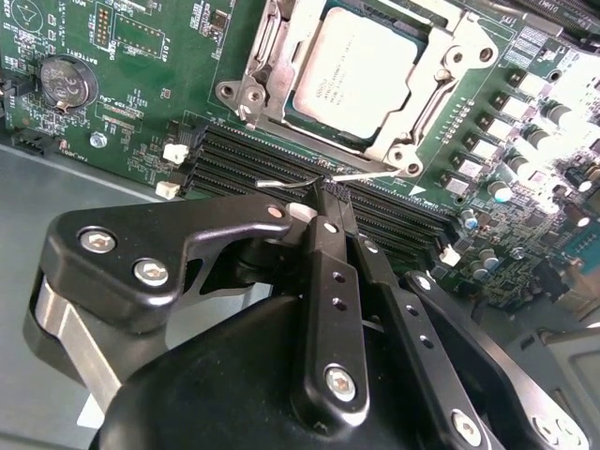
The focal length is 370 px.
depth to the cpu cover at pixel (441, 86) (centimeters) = 15.6
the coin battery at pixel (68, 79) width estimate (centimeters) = 2.4
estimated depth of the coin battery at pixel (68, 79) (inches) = 6.2
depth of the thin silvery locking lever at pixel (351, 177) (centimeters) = 18.2
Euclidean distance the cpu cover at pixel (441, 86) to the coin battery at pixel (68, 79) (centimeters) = 15.9
